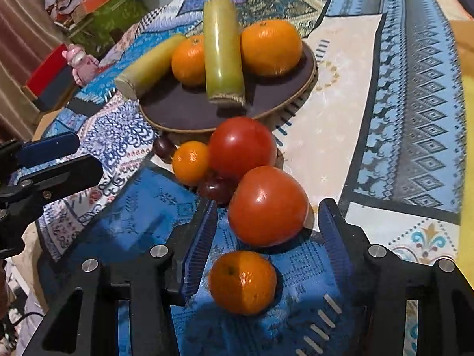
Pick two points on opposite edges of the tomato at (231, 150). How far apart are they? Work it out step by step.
Actual span: about 4.5 cm
Endpoints: (210, 161), (270, 132)
Span in pixels = sqrt((270 - 210)^2 + (161 - 132)^2) = 67 px
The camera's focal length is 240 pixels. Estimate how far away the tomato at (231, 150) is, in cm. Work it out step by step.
Distance from the camera = focal length * actual span / span in pixels = 240 * 4.5 / 67 = 16.1 cm
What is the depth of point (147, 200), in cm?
17.6
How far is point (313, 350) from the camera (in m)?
0.091
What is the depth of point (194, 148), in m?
0.177
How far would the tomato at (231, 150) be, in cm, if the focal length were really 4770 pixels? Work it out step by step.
Distance from the camera = focal length * actual span / span in pixels = 4770 * 4.5 / 67 = 320.4 cm
